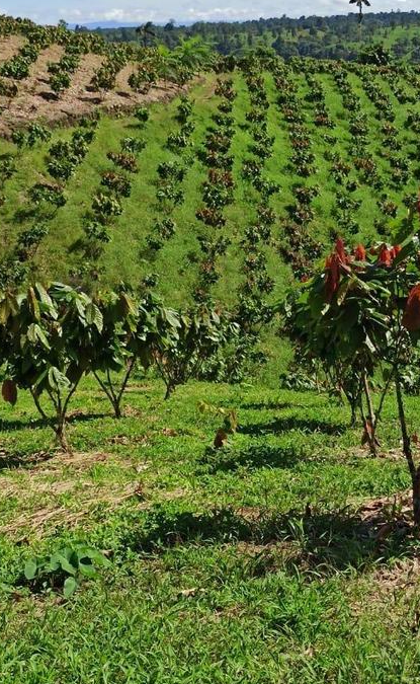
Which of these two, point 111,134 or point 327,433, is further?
point 111,134

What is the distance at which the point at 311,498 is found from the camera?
26.6 ft

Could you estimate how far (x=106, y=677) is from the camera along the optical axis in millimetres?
4464

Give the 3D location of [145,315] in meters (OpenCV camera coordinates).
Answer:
(-1.28, -0.53, 13.05)

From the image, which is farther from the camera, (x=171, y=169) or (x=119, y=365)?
(x=171, y=169)

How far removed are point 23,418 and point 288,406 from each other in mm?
6414

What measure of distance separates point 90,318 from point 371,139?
3982 centimetres

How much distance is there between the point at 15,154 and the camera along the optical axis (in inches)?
1196

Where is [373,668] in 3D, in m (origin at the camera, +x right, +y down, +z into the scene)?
(1.08, 2.13, 4.48)

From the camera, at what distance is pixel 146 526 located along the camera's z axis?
7.28 metres

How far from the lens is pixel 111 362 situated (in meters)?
11.2

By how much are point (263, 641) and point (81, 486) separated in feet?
15.9

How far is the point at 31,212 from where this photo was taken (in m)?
28.7

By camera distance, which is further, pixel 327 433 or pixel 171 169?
pixel 171 169

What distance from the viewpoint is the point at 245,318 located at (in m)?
28.1

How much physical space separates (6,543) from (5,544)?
0.04 metres

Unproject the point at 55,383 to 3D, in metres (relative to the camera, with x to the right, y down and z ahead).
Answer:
(-2.31, 0.61, 9.93)

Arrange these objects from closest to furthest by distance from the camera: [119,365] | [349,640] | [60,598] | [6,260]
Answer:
[349,640]
[60,598]
[119,365]
[6,260]

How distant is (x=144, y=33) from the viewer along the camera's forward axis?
232 ft

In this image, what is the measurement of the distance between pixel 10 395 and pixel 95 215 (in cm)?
2073

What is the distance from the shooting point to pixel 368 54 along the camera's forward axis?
203 feet

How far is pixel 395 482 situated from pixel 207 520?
2.64 meters

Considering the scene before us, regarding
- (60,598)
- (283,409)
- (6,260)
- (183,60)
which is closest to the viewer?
(60,598)
